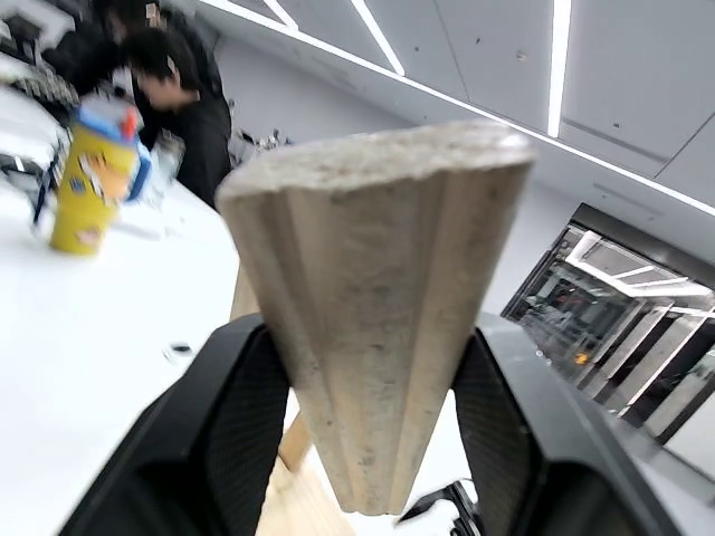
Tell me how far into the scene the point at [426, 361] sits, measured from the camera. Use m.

~0.07 m

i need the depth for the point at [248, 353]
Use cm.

~7 cm

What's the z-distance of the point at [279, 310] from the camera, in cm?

~7 cm

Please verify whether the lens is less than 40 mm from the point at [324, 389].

No

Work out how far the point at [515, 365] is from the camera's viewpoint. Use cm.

~6 cm

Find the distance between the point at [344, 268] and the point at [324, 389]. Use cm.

~4 cm

